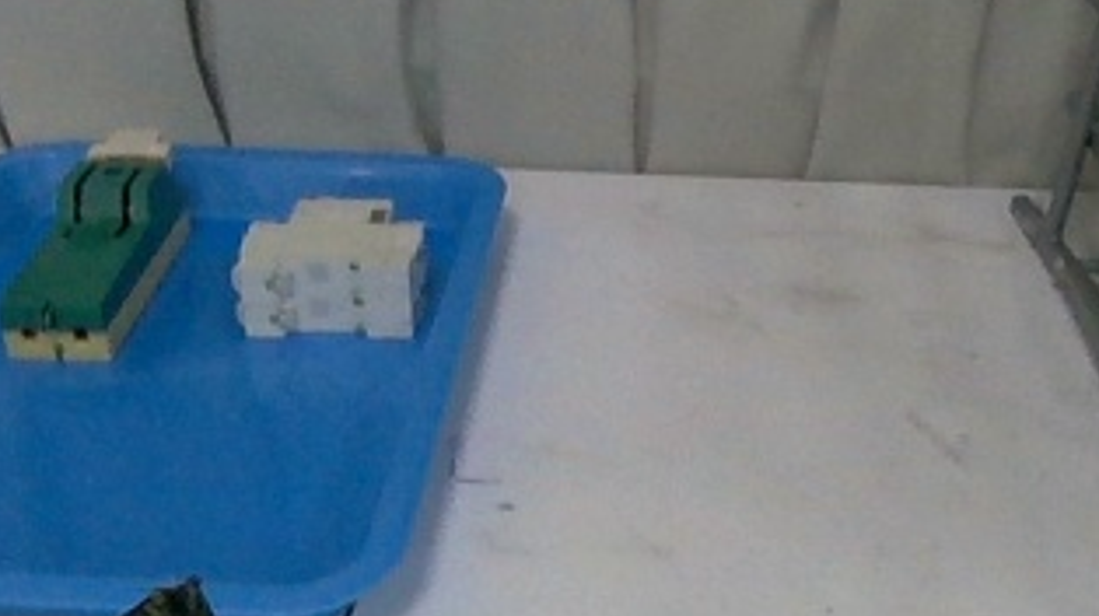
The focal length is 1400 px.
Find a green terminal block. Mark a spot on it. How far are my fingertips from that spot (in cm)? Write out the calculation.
Where the fingertips would meet: pixel (758, 602), depth ≈ 10.2 cm
Green terminal block: pixel (71, 306), depth ≈ 58.2 cm
Forward = object depth - fingertip depth = 58.2 - 10.2 = 48.0 cm
Right of the fingertips ≈ -24.5 cm
Down from the fingertips ≈ -2.2 cm
Total distance = √(forward² + right² + down²) = √(48.0² + (-24.5)² + (-2.2)²) = 53.9 cm
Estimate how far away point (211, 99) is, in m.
0.73
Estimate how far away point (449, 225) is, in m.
0.68
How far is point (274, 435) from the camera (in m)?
0.55
